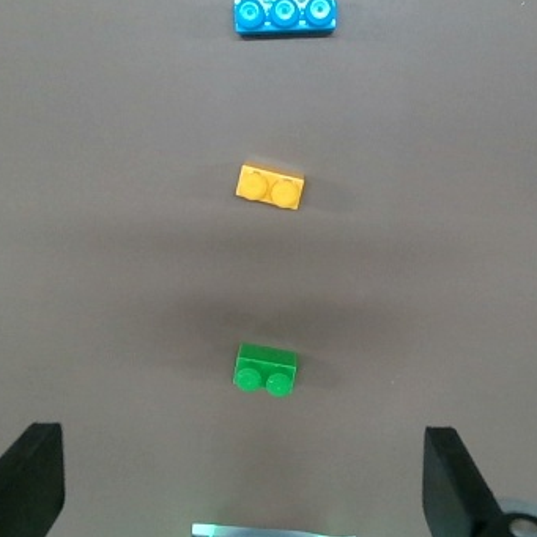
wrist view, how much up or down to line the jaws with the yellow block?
4.7 centimeters up
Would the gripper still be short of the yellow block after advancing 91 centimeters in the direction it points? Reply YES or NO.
NO
